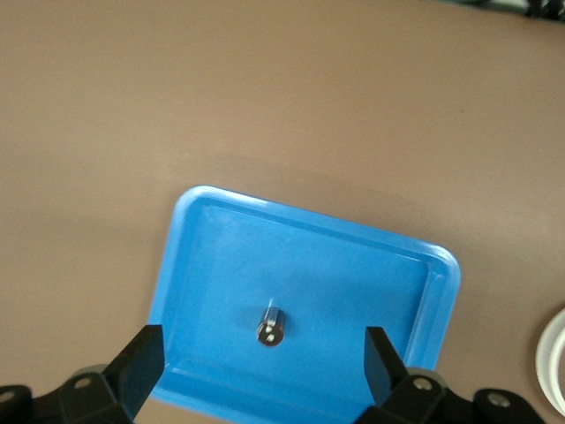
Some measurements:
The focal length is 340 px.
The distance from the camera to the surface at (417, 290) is 16.2 inches.
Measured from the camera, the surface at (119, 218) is 16.6 inches away.
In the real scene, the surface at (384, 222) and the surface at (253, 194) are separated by 6.3 inches, point to point.
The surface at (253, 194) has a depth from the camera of 16.3 inches.
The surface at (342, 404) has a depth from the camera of 16.6 inches.
